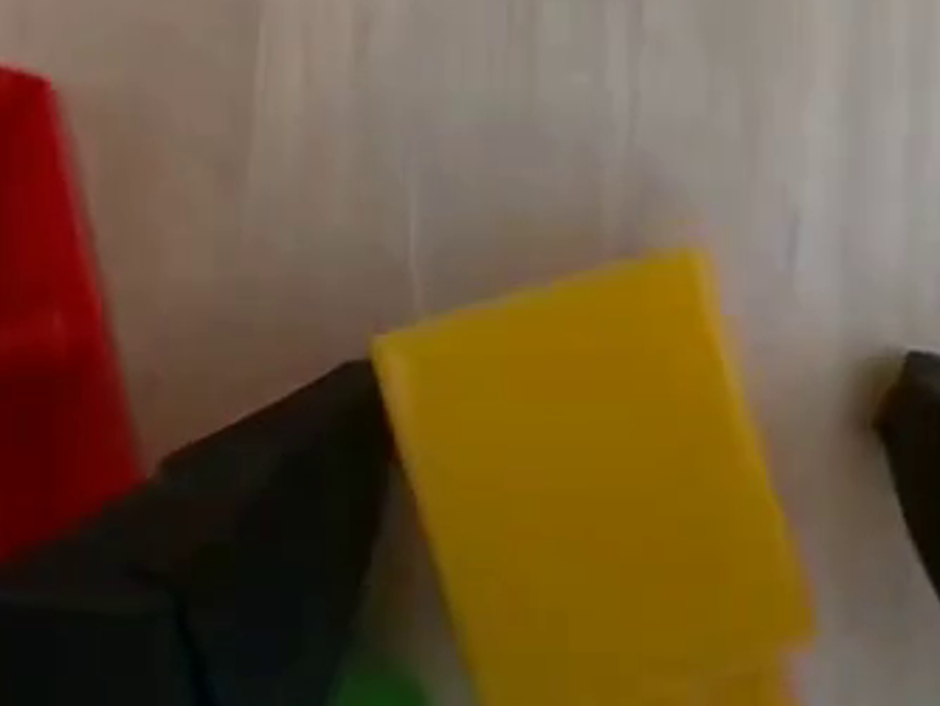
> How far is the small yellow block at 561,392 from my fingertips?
Looks like 33 millimetres.
